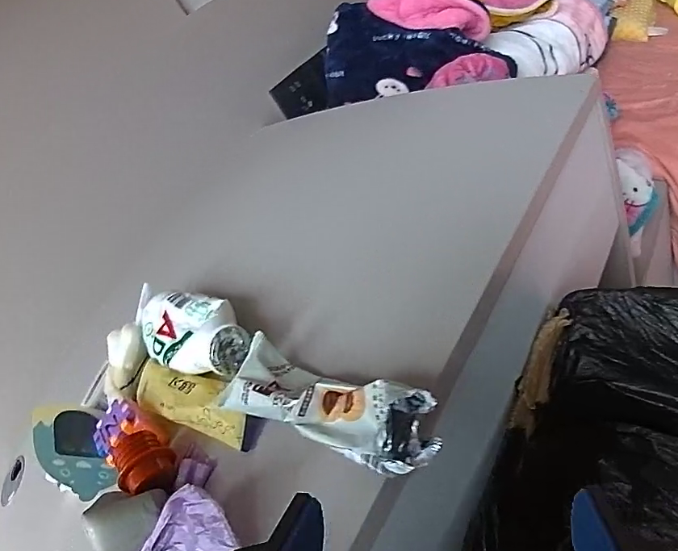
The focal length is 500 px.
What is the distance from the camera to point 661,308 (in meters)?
0.29

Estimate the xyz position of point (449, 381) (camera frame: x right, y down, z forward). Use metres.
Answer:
(0.058, 0.055, 0.250)

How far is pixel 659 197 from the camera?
665mm

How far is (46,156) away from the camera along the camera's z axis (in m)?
0.53

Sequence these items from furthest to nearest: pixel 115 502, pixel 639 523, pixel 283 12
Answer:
pixel 283 12 > pixel 639 523 > pixel 115 502

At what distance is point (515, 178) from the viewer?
32.6cm

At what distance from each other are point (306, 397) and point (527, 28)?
2.656ft

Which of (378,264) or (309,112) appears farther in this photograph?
(309,112)

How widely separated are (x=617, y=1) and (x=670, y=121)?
0.62 meters

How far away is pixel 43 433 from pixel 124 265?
32.3cm

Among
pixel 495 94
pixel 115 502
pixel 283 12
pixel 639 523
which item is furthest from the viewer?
pixel 283 12

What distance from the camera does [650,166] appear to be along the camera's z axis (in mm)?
674

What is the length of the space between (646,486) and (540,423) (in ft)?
0.48

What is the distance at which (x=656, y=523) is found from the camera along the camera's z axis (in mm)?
331

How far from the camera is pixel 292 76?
761 millimetres

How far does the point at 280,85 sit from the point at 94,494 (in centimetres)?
64.0

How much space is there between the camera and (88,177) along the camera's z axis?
569 mm

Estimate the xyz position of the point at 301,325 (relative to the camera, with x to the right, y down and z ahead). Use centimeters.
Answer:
(-2.5, 3.3, 33.2)

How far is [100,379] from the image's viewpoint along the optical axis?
1.317 ft

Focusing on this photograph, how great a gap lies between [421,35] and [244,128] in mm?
286

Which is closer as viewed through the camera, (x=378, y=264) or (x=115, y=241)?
(x=378, y=264)

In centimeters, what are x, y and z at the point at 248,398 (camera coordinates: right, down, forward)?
(-5.1, 6.5, 26.2)

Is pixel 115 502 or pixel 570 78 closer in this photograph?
pixel 115 502
